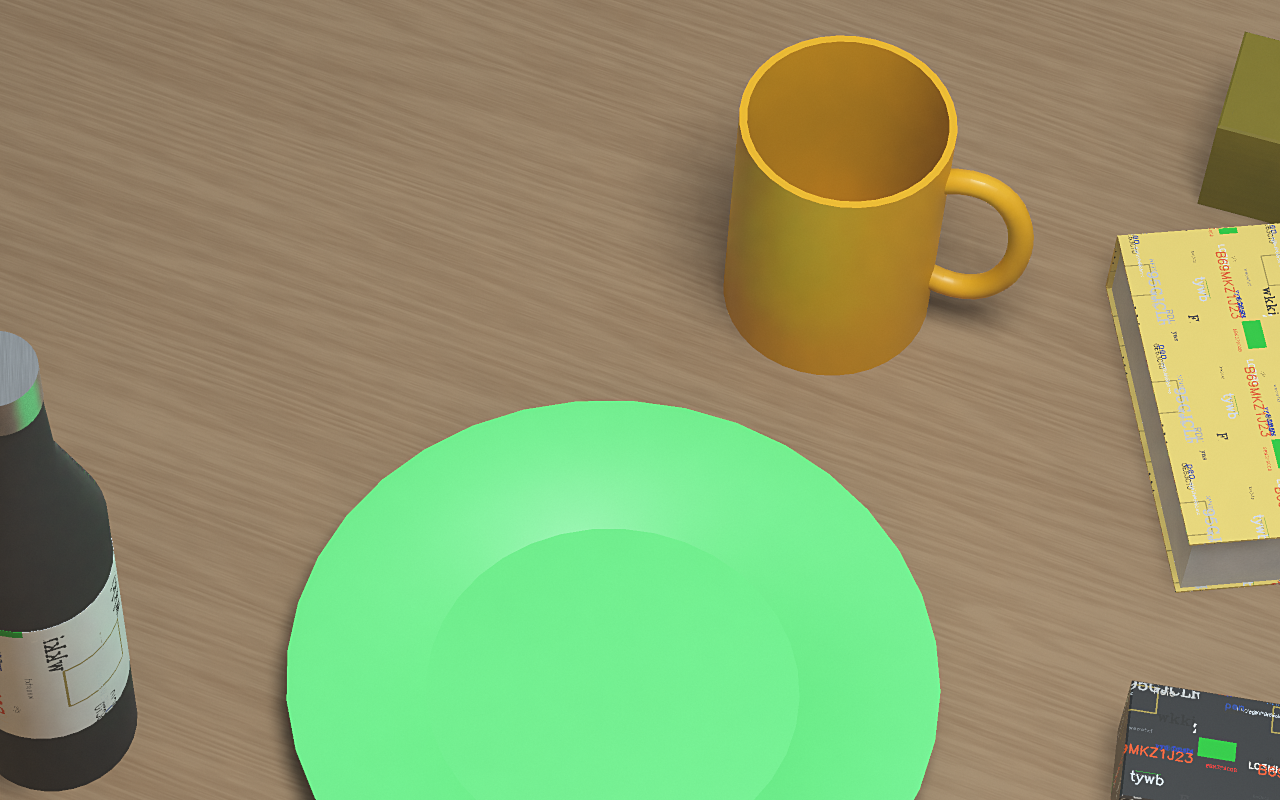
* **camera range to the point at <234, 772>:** 1.42 meters
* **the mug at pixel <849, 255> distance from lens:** 1.46 meters
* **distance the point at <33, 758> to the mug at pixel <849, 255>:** 0.36 meters
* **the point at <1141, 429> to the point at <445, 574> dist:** 0.28 meters
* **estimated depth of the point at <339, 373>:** 1.52 meters
